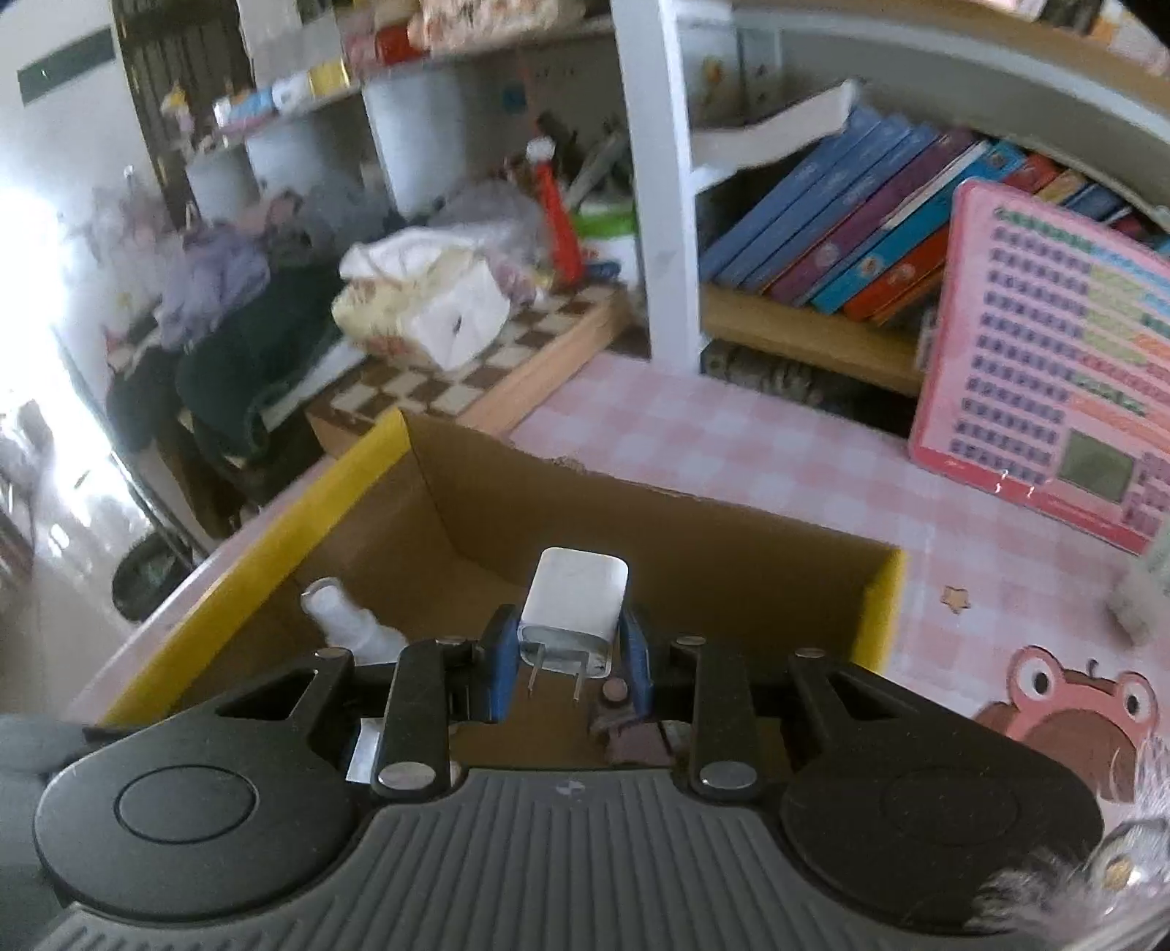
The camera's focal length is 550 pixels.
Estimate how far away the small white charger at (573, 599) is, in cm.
14.4
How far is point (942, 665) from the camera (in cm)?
23.8
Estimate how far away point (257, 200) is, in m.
1.027
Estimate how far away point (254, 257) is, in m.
0.515
